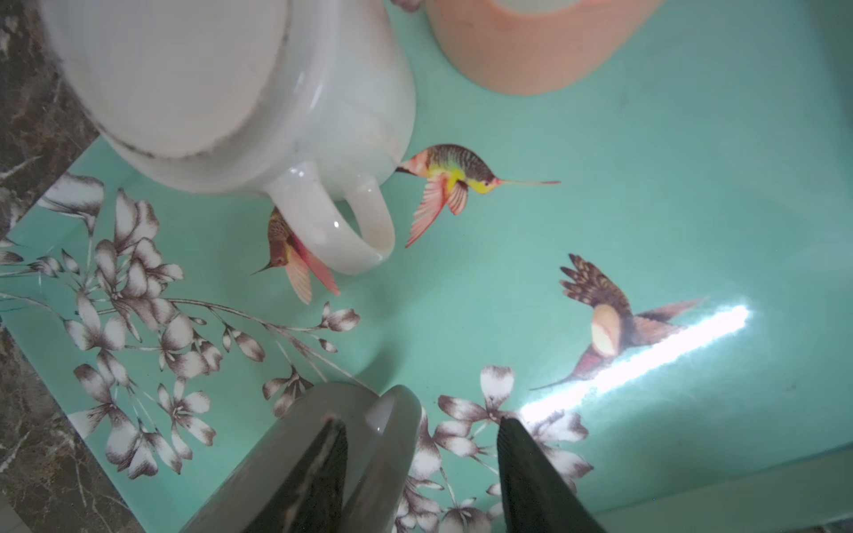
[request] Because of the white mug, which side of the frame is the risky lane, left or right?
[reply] left
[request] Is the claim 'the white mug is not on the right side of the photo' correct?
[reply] yes
